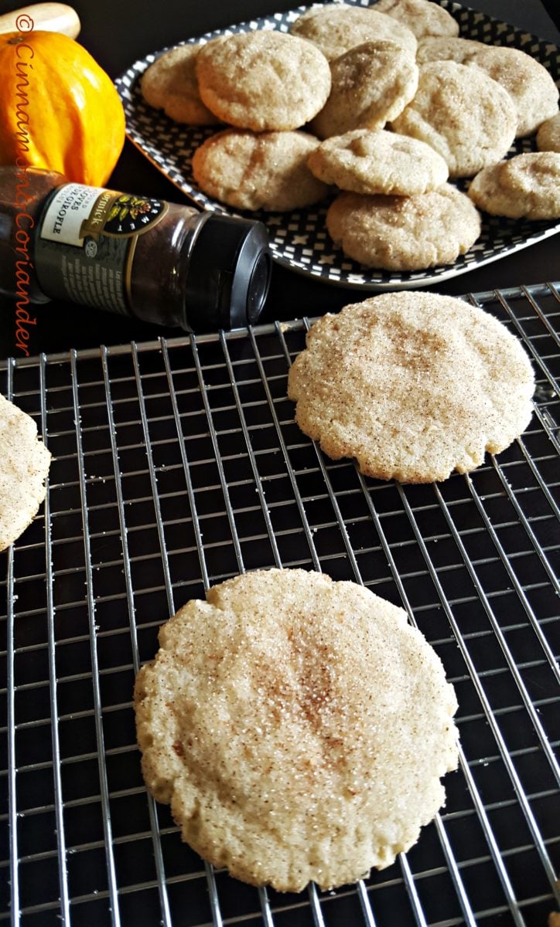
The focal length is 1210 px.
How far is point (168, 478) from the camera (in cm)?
39.3
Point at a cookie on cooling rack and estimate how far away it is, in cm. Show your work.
Position in the image: (296, 728)
Opposite edges: (176, 613), (413, 842)
Size in the image = √((413 - 176)² + (842 - 613)²) = 330 px
Physical size ≈ 9.1 cm
Depth = focal length · physical size / size in the image = 1210 · 9.1 / 330 = 33.4 cm
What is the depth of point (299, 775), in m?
0.325
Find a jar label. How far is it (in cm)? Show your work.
Position in the image: (92, 244)
Opposite edges: (64, 298), (119, 193)
Size in the image = √((119 - 64)² + (298 - 193)²) = 119 px
Physical size ≈ 4.2 cm
Depth = focal length · physical size / size in the image = 1210 · 4.2 / 119 = 42.7 cm
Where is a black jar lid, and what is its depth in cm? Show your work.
Position in the image: (227, 273)
Opposite edges: (213, 330), (239, 219)
Size in the image = √((239 - 213)² + (330 - 219)²) = 114 px
Physical size ≈ 4.0 cm
Depth = focal length · physical size / size in the image = 1210 · 4.0 / 114 = 42.5 cm
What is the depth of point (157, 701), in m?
0.338
